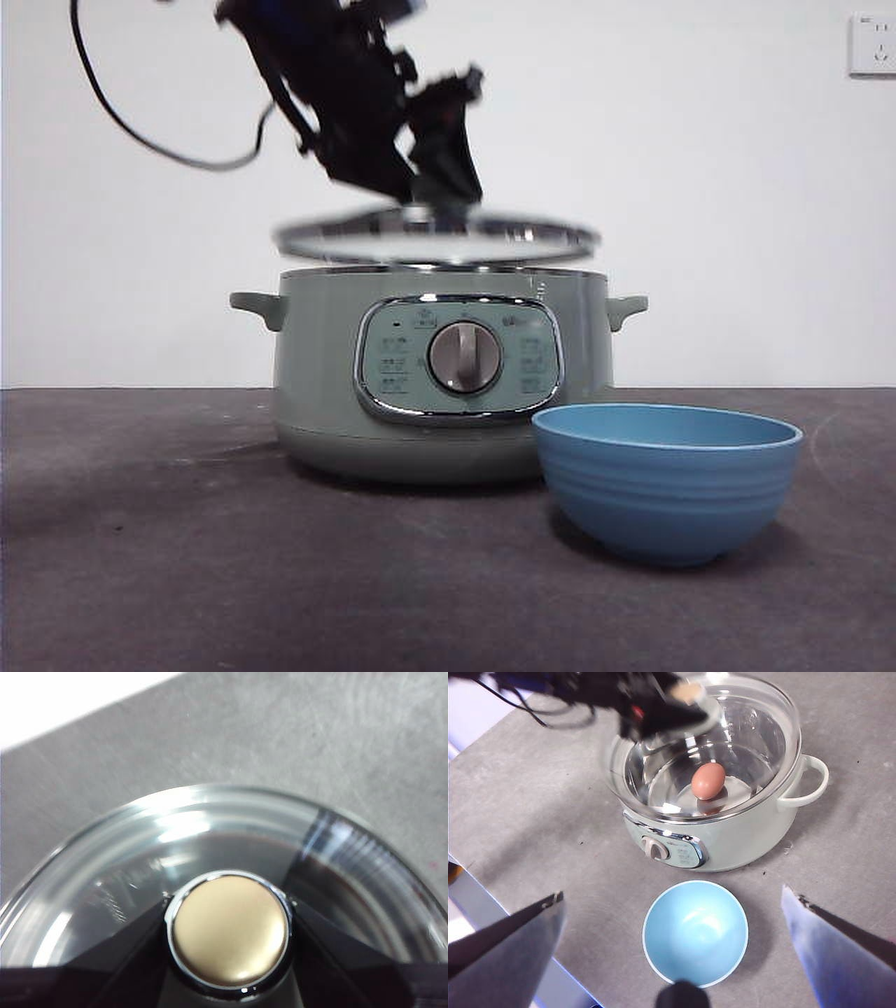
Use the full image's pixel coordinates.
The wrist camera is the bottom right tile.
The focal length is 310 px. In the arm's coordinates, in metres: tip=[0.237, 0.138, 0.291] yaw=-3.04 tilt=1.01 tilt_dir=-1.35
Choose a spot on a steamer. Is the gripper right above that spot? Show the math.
Steamer: pixel (749, 830)
Where the gripper would land: (720, 1006)
Gap right in the picture ≈ 0.052 m
Gap up in the picture ≈ 0.160 m
Picture right, in the arm's axes = (cos(yaw), sin(yaw)) = (cos(-3.04), sin(-3.04)) = (-0.995, -0.101)
Picture up, in the arm's axes = (-sin(yaw), cos(yaw)) = (0.101, -0.995)
Move = gap right · picture right + gap up · picture up = 0.052 · (-0.995, -0.101) + 0.160 · (0.101, -0.995) = (-0.036, -0.164) m
New position = tip + move = (0.237, 0.138) + (-0.036, -0.164) = (0.201, -0.026) m
Length of the move = √((-0.036)² + (-0.164)²) = 0.168 m
Lined up (within 0.02 m)? 0.168 ≥ 0.02, so no
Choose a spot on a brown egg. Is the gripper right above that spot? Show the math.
Brown egg: pixel (708, 780)
Where the gripper would land: (720, 1006)
Gap right in the picture ≈ 0.009 m (measured parallel to the ground, though from here the point appears left of the landing spot)
Gap up in the picture ≈ 0.258 m
Picture right, in the arm's axes = (cos(yaw), sin(yaw)) = (cos(-3.04), sin(-3.04)) = (-0.995, -0.101)
Picture up, in the arm's axes = (-sin(yaw), cos(yaw)) = (0.101, -0.995)
Move = gap right · picture right + gap up · picture up = 0.009 · (-0.995, -0.101) + 0.258 · (0.101, -0.995) = (0.017, -0.258) m
New position = tip + move = (0.237, 0.138) + (0.017, -0.258) = (0.254, -0.120) m
Length of the move = √(0.017² + (-0.258)²) = 0.259 m
Lined up (within 0.02 m)? 0.259 ≥ 0.02, so no
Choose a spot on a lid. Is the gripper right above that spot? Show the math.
Lid: pixel (631, 757)
Where the gripper would land: (720, 1006)
Gap right in the picture ≈ -0.094 m
Gap up in the picture ≈ 0.295 m
Picture right, in the arm's axes = (cos(yaw), sin(yaw)) = (cos(-3.04), sin(-3.04)) = (-0.995, -0.101)
Picture up, in the arm's axes = (-sin(yaw), cos(yaw)) = (0.101, -0.995)
Move = gap right · picture right + gap up · picture up = -0.094 · (-0.995, -0.101) + 0.295 · (0.101, -0.995) = (0.123, -0.284) m
New position = tip + move = (0.237, 0.138) + (0.123, -0.284) = (0.360, -0.146) m
Length of the move = √(0.123² + (-0.284)²) = 0.309 m
Lined up (within 0.02 m)? 0.309 ≥ 0.02, so no
